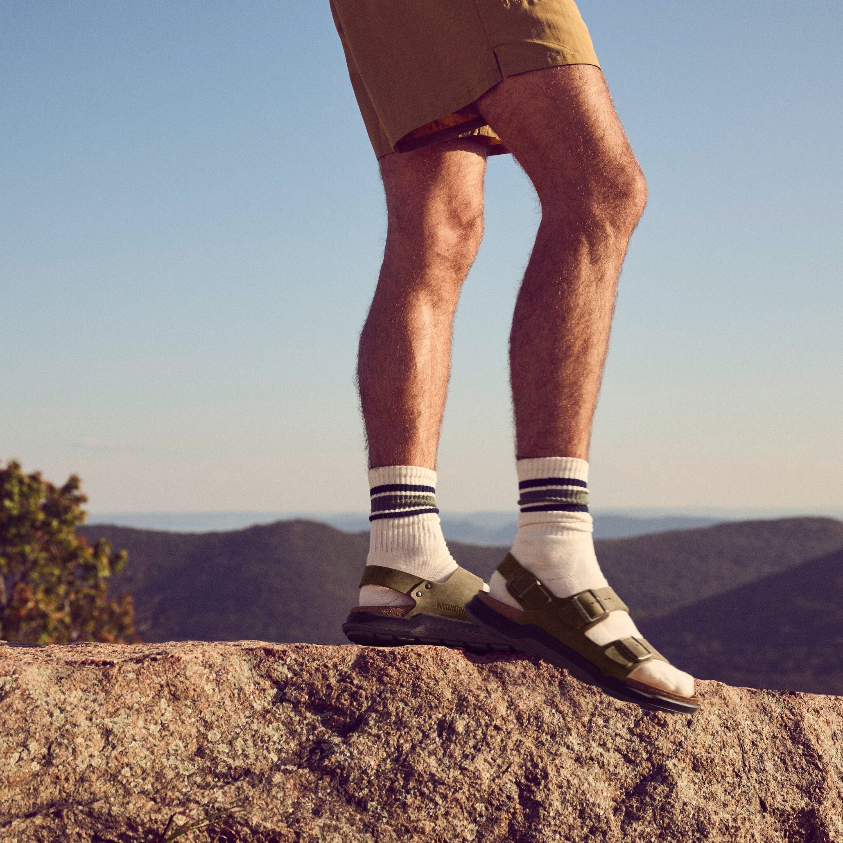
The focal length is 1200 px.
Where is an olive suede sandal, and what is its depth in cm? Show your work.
Location: (570, 638)
Endpoints: (479, 591), (695, 709)
Apparent size = sqrt((695 - 479)^2 + (709 - 591)^2) = 246 px
Real size ≈ 26.5 cm
Depth = focal length * real size / apparent size = 1200 * 26.5 / 246 = 129.3 cm
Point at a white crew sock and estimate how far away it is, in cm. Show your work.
Location: (571, 554)
Endpoints: (517, 461), (681, 694)
Apparent size = sqrt((681 - 517)^2 + (694 - 461)^2) = 285 px
Real size ≈ 31.1 cm
Depth = focal length * real size / apparent size = 1200 * 31.1 / 285 = 130.9 cm
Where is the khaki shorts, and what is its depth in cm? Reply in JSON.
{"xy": [449, 18], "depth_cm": 134.0}
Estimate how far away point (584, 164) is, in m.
1.31
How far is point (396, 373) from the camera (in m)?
1.39
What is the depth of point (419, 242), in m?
1.44
